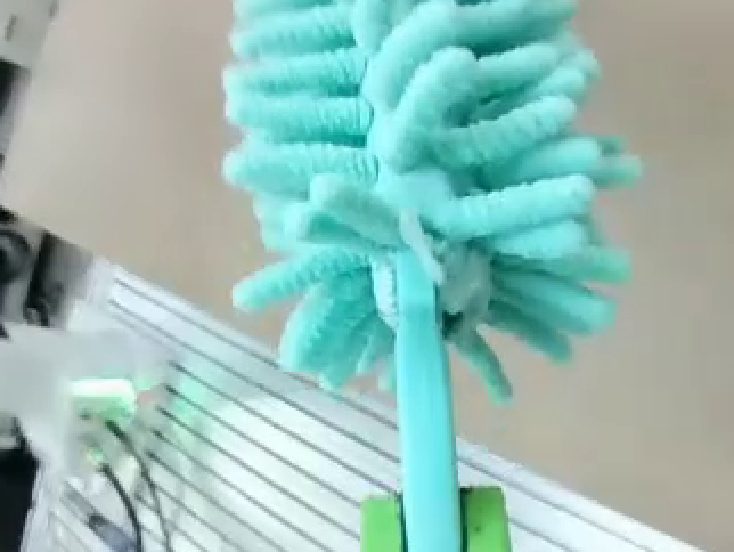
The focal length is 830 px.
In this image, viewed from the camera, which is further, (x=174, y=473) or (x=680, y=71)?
(x=174, y=473)

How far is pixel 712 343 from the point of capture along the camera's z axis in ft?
1.575

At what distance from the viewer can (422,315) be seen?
14.2cm

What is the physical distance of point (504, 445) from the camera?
0.556 meters

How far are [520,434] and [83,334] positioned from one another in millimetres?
679

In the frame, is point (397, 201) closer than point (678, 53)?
Yes

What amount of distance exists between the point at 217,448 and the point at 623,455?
1.811 ft

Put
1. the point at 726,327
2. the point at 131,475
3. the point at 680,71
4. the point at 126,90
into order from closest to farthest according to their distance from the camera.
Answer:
1. the point at 726,327
2. the point at 680,71
3. the point at 126,90
4. the point at 131,475

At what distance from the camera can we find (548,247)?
5.66 inches

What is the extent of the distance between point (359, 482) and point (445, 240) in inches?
27.03

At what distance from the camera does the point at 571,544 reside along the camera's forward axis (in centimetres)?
64.7

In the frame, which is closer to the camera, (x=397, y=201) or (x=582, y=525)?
(x=397, y=201)

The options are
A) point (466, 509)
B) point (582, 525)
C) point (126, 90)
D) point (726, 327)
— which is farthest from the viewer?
point (126, 90)

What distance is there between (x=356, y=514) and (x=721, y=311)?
1.459ft

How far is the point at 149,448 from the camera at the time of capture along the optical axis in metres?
1.001

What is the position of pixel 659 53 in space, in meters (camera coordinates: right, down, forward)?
(0.202, -0.156, 0.532)

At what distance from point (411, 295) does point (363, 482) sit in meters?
0.682

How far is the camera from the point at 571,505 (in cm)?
64.8

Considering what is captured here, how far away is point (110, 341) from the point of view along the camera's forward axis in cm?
104.3

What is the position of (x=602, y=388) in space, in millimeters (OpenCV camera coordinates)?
(154, 74, 519)

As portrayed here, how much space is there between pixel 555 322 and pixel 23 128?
106.1 cm

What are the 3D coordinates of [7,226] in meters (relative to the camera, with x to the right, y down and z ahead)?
(-1.145, -0.159, 2.451)

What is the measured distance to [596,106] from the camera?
55.7 cm
